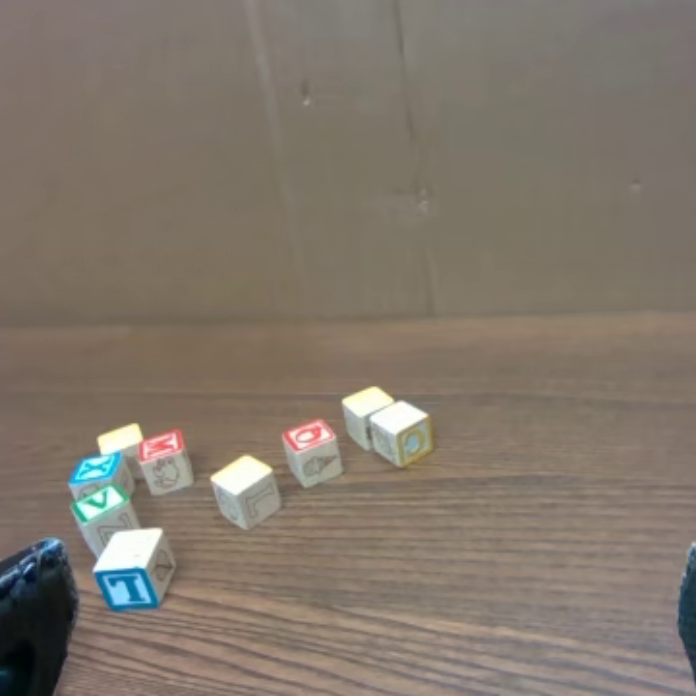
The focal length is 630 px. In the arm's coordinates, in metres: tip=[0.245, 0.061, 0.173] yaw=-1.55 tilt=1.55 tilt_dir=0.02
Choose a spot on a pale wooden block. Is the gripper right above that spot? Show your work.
Pale wooden block: at (244, 482)
Where the gripper would land: below the image
Gap right in the image: about -0.106 m
Gap up in the image: about 0.245 m
Image right, in the arm's axes = (cos(yaw), sin(yaw)) = (cos(-1.55), sin(-1.55)) = (0.021, -1.000)
Image up, in the arm's axes = (-sin(yaw), cos(yaw)) = (1.000, 0.021)
Move = gap right * image right + gap up * image up = -0.106 * (0.021, -1.000) + 0.245 * (1.000, 0.021) = (0.243, 0.111) m
Target = tip + move = (0.245, 0.061) + (0.243, 0.111) = (0.488, 0.172) m
Length of the move = sqrt(0.243^2 + 0.111^2) = 0.267 m
Lined up (within 0.02 m)? 0.267 >= 0.02, so no
